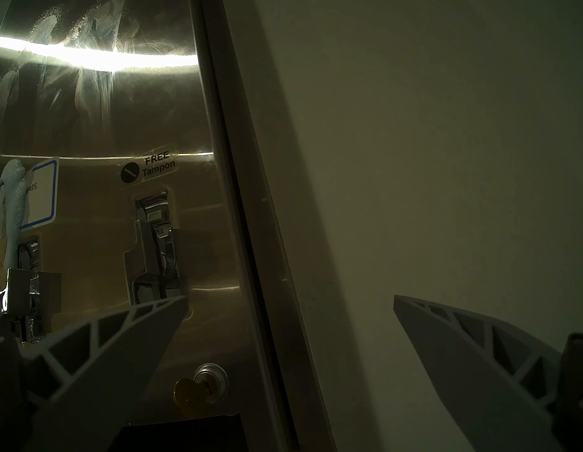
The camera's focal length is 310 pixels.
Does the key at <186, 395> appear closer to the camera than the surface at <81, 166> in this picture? yes
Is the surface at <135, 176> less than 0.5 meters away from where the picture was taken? yes
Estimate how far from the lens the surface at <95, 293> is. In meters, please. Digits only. 0.201
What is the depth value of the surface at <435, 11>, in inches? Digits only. 10.8
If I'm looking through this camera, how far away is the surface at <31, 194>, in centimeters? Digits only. 23.2
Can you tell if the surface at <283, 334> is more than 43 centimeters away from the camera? no
